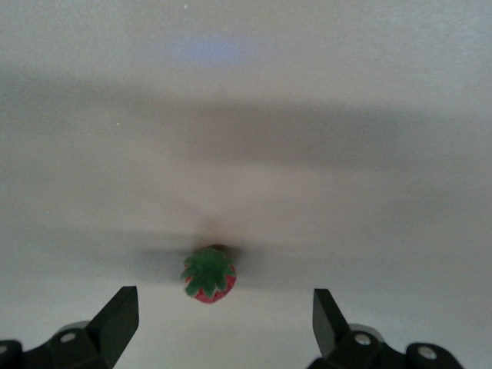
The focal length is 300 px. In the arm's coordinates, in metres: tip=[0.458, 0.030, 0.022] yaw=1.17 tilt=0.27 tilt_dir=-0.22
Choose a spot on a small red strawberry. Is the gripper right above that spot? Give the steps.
Small red strawberry: at (209, 274)
Where the gripper would land: (228, 287)
Gap right in the picture: about -0.010 m
Gap up in the picture: about 0.008 m
Picture right, in the arm's axes = (cos(yaw), sin(yaw)) = (cos(1.17), sin(1.17)) = (0.390, 0.921)
Picture up, in the arm's axes = (-sin(yaw), cos(yaw)) = (-0.921, 0.390)
Move = gap right * picture right + gap up * picture up = -0.010 * (0.390, 0.921) + 0.008 * (-0.921, 0.390) = (-0.011, -0.006) m
New position = tip + move = (0.458, 0.030) + (-0.011, -0.006) = (0.447, 0.024) m
Length of the move = sqrt((-0.011)^2 + (-0.006)^2) = 0.013 m
Lined up (within 0.02 m)? 0.013 < 0.02, so yes
